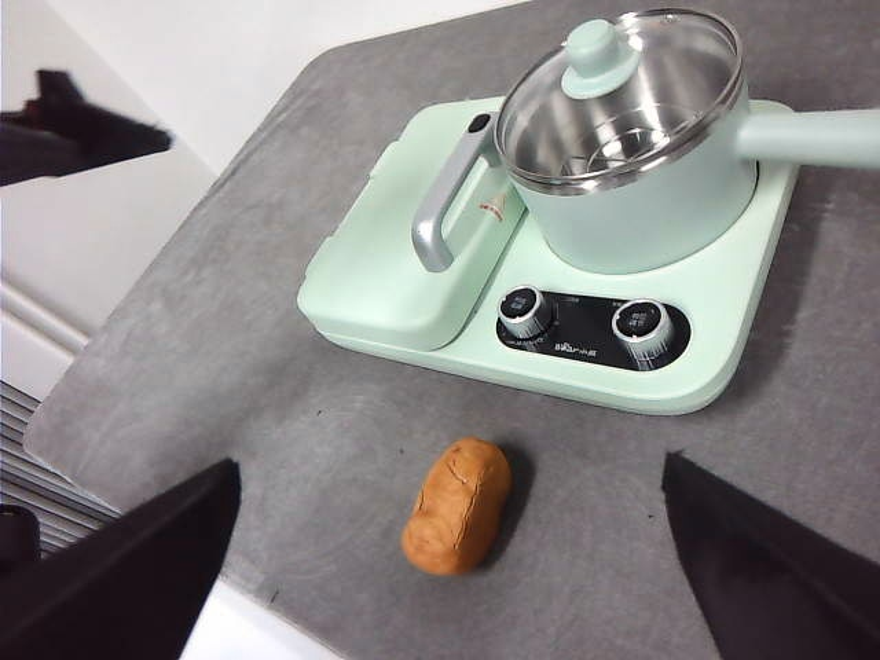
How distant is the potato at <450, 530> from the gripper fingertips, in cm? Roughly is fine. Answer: 28 cm
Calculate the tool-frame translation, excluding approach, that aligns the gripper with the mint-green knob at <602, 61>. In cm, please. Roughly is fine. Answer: right: 9 cm, up: 9 cm
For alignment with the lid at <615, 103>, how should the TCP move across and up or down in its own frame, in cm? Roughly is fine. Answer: right: 10 cm, up: 6 cm
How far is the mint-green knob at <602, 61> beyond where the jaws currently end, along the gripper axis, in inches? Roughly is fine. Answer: 11 in
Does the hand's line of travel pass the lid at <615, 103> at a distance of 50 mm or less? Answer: nope
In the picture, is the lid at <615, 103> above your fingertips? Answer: yep
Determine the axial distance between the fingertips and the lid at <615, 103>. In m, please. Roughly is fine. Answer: 0.31 m
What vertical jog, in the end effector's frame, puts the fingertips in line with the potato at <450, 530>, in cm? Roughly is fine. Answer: down: 18 cm
